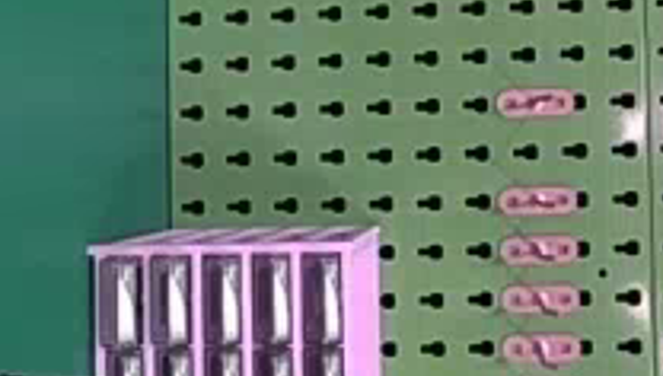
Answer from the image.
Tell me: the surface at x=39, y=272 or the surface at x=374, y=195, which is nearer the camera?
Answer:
Out of the surface at x=39, y=272 and the surface at x=374, y=195, closest to the camera is the surface at x=39, y=272.
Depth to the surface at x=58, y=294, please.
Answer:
The distance between the lens and the surface at x=58, y=294 is 58.1 centimetres.
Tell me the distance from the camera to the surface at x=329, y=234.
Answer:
The distance between the lens and the surface at x=329, y=234 is 65.1 centimetres.
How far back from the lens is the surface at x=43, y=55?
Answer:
The distance between the lens and the surface at x=43, y=55 is 56.0 centimetres.
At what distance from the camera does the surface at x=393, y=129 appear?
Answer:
The distance from the camera to the surface at x=393, y=129 is 70.9 centimetres.
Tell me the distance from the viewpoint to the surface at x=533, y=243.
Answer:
The range from the camera to the surface at x=533, y=243 is 68.4 centimetres.
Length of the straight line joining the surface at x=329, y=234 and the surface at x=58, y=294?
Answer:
Taking depth into account, the surface at x=329, y=234 and the surface at x=58, y=294 are 22.4 centimetres apart.
